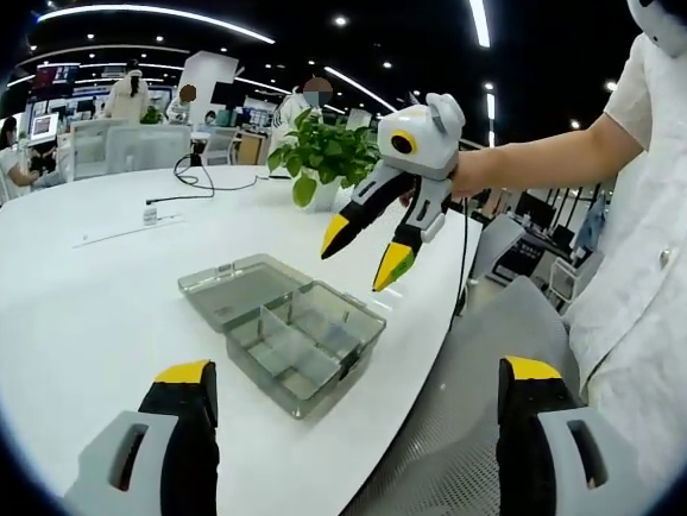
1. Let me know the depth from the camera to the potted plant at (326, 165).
70.8 centimetres, roughly.
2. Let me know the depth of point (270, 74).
467.7 centimetres, roughly.
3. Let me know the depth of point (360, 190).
27.2 centimetres, roughly.
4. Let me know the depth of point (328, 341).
31.2 centimetres, roughly.
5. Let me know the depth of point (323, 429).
20.0 centimetres, roughly.
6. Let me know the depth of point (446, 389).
25.7 centimetres, roughly.
